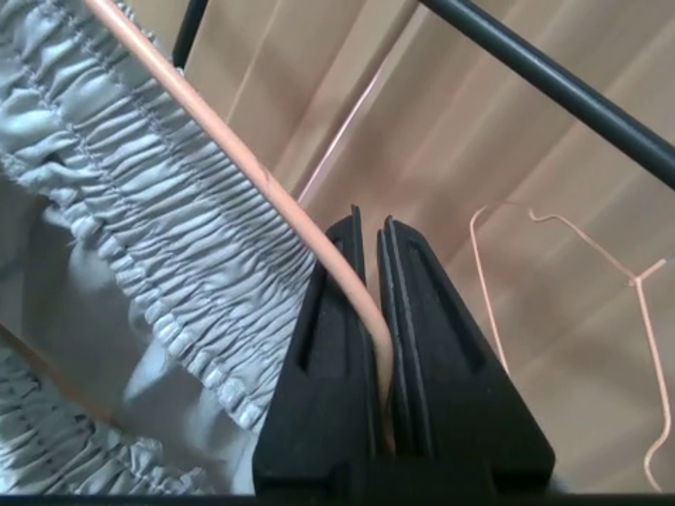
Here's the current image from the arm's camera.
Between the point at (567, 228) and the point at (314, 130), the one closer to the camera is the point at (567, 228).
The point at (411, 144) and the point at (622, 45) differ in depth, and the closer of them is the point at (622, 45).
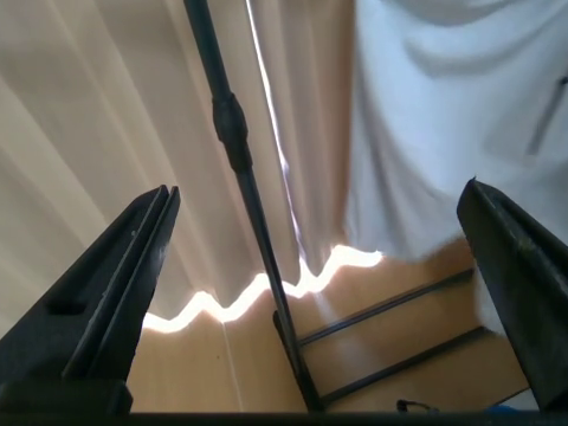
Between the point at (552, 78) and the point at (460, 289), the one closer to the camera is the point at (552, 78).
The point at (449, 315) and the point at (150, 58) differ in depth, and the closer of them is the point at (150, 58).
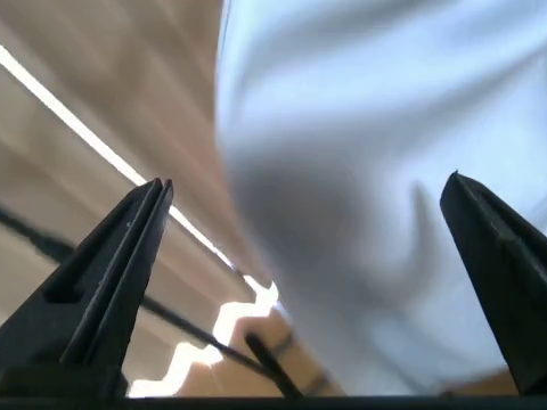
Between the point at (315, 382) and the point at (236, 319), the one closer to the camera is the point at (315, 382).
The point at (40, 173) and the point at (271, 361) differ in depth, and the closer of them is the point at (40, 173).
